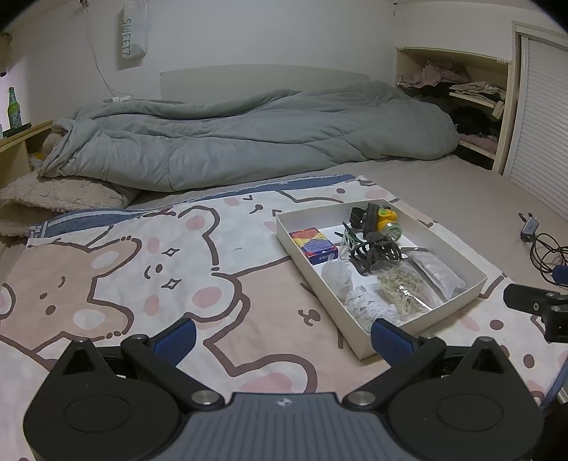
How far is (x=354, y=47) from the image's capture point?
113.3 cm

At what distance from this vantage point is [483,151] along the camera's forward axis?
98.7 centimetres

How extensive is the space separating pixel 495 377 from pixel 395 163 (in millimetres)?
1091

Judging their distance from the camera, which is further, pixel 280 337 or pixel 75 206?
pixel 75 206

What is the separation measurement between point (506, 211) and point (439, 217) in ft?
1.227

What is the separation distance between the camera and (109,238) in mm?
508

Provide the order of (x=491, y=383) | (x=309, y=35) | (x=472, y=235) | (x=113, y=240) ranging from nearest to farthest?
(x=491, y=383) → (x=113, y=240) → (x=472, y=235) → (x=309, y=35)

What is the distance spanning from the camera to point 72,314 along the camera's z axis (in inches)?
13.11

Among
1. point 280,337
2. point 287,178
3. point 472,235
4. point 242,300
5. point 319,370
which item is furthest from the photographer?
point 287,178

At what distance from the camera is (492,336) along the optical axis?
29.6cm

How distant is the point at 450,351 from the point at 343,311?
0.776 feet

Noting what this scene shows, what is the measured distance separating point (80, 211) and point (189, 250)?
0.354 metres

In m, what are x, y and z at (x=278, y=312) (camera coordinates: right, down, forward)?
(-0.007, 0.075, 0.366)

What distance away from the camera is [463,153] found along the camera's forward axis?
111.0 cm

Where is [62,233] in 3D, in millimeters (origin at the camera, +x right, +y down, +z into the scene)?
(-551, -62, 488)

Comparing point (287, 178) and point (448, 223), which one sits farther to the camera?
point (287, 178)

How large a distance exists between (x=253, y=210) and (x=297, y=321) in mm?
320

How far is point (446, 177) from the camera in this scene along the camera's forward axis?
886 millimetres

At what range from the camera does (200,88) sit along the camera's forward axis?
3.331 feet

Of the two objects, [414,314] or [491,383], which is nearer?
[491,383]

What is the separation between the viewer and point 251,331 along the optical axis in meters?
0.338

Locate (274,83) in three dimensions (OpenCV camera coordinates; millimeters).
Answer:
(-44, -881, 1117)

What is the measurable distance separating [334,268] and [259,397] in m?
0.341
